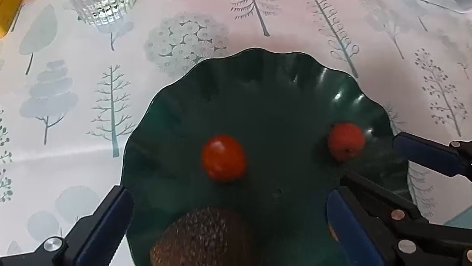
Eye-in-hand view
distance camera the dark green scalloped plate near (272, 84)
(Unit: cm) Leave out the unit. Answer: 23.6
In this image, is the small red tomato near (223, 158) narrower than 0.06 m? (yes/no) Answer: Yes
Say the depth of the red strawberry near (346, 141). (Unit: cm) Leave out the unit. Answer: 19.9
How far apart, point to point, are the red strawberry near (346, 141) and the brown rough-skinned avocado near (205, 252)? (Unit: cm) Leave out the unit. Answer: 13.7
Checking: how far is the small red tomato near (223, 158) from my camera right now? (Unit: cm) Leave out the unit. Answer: 18.9
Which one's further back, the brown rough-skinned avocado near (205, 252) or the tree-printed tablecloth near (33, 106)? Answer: tree-printed tablecloth
